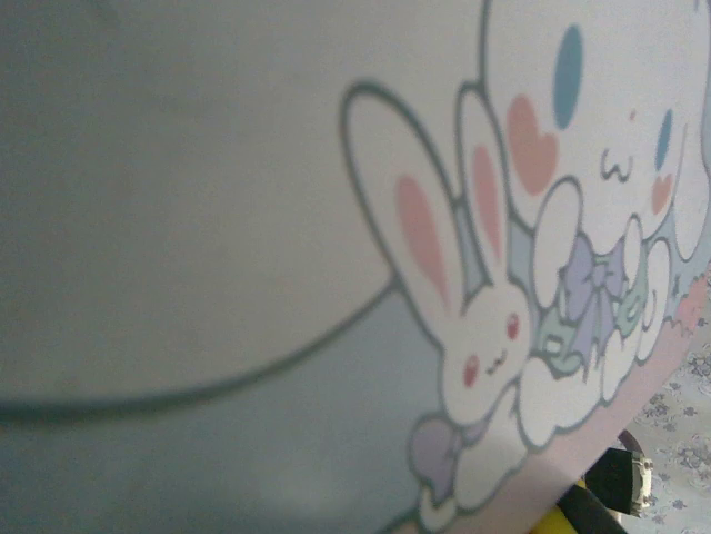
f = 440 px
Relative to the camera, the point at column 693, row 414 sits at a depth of 548 mm.
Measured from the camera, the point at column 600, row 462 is 173 mm away.
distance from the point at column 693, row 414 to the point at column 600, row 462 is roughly 510 mm
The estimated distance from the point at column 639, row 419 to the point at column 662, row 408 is 32 mm.
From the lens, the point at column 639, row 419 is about 568 mm away.
